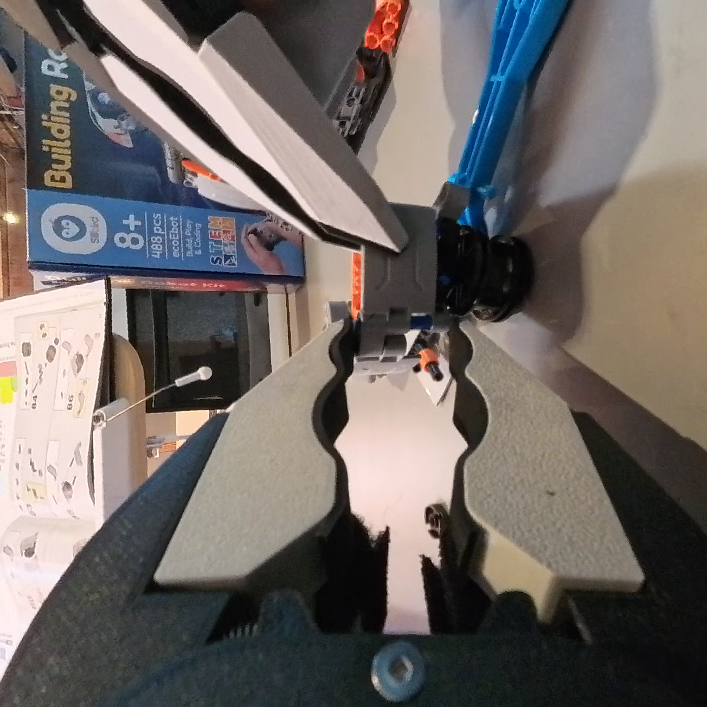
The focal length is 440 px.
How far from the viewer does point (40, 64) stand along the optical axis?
0.403 meters

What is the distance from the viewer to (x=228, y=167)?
0.138 meters

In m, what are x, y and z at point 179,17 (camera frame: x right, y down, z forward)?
(-0.033, -0.066, 0.093)

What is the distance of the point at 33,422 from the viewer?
1.385 ft

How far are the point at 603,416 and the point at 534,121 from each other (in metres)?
0.096

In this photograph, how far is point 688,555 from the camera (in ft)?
0.191

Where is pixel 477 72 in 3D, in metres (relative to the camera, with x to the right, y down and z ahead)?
(0.050, -0.108, 0.168)

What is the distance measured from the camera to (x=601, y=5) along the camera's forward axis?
11.3cm

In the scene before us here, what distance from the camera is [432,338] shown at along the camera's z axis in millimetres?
187

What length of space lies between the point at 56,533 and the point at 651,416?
0.457 meters

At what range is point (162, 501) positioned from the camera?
7.7cm

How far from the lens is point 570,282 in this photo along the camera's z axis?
125mm

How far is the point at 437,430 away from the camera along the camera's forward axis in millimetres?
205

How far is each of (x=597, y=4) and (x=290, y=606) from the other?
0.158 m

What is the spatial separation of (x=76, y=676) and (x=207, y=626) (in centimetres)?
1.5

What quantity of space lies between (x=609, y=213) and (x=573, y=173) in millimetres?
19

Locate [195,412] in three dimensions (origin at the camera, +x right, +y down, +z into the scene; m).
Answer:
(-0.685, 0.276, 2.067)
